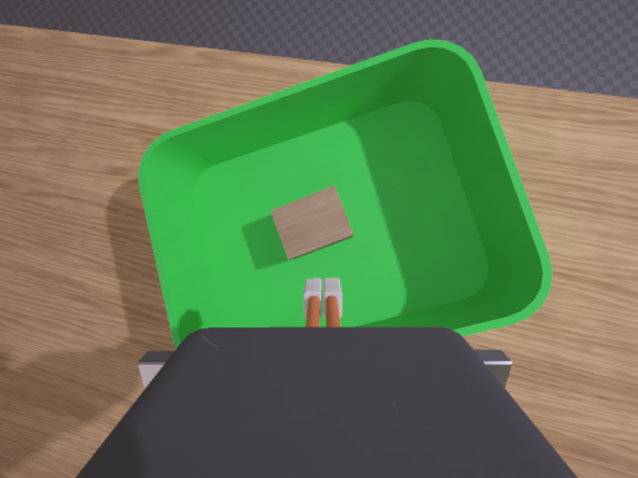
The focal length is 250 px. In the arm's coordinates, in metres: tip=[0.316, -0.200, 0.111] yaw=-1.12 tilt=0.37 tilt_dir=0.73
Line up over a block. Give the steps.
Block: at (312, 223)
Going straight down, the gripper lands at: (336, 272)
Gap right in the image ~ -0.022 m
Gap up in the image ~ 0.052 m
Image right, in the arm's axes = (cos(yaw), sin(yaw)) = (cos(-1.12), sin(-1.12)) = (0.436, -0.900)
Image up, in the arm's axes = (-sin(yaw), cos(yaw)) = (0.900, 0.436)
Move = gap right * image right + gap up * image up = -0.022 * (0.436, -0.900) + 0.052 * (0.900, 0.436) = (0.037, 0.042) m
Target = tip + move = (0.316, -0.200) + (0.037, 0.042) = (0.353, -0.158) m
Distance to move = sqrt(0.037**2 + 0.042**2) = 0.056 m
Lined up already (within 0.02 m)? 0.056 >= 0.02, so no
